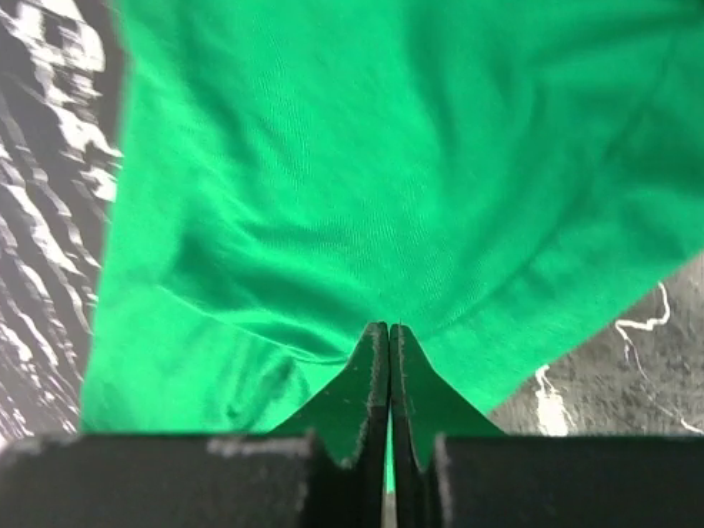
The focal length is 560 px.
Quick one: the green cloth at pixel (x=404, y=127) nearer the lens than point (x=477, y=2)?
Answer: No
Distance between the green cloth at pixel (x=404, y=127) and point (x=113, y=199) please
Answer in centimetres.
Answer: The distance is about 19.3 centimetres.
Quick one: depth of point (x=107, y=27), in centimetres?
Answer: Roughly 24.3 centimetres from the viewpoint.
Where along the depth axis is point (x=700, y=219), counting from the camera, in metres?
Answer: 0.136 metres, roughly.
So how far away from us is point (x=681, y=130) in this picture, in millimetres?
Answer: Its depth is about 128 millimetres.
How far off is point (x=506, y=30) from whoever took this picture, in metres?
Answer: Roughly 0.142 metres from the viewpoint.
